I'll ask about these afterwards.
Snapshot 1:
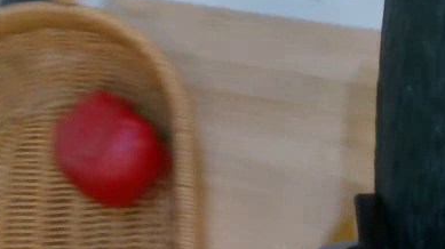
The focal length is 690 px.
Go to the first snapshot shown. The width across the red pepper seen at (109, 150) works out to 7.5cm.
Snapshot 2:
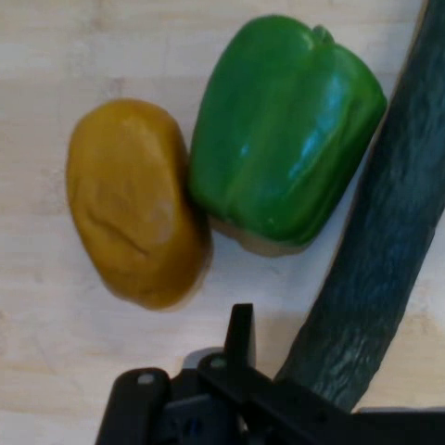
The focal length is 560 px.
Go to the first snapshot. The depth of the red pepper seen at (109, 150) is 44.4cm.
